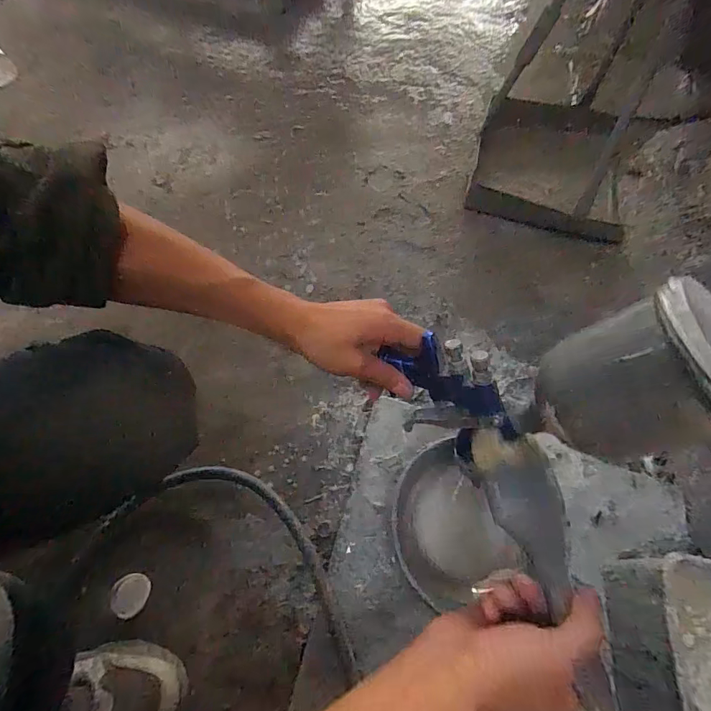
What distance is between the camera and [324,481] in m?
0.579

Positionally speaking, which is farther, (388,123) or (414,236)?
(388,123)

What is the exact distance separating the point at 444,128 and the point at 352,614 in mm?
865

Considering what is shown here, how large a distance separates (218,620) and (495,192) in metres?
0.789

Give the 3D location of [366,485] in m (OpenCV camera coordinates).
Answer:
(0.013, 0.154, 0.509)

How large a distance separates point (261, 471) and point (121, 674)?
244 millimetres

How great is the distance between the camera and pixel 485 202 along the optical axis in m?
0.776

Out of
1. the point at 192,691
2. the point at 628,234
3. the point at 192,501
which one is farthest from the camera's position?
the point at 628,234

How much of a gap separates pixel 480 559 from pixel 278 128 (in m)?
0.839

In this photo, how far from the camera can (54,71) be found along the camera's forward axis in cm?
87.5

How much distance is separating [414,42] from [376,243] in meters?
0.590

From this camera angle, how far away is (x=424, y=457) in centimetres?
49.7

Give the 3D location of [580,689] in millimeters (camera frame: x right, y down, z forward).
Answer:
(138, 203, 270)

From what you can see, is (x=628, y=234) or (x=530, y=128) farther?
(x=530, y=128)

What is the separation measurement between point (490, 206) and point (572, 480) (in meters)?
0.494

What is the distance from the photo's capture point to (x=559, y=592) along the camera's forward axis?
291mm

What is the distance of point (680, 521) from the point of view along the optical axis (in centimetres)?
51.3

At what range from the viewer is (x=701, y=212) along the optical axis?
698 millimetres

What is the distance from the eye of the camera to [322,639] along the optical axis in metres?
0.494

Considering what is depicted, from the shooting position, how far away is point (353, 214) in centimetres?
76.2

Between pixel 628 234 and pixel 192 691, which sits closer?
pixel 192 691

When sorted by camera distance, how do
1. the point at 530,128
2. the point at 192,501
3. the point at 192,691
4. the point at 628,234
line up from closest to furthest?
the point at 192,691 < the point at 192,501 < the point at 628,234 < the point at 530,128

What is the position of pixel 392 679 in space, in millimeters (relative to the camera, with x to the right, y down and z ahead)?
(23, 201, 273)
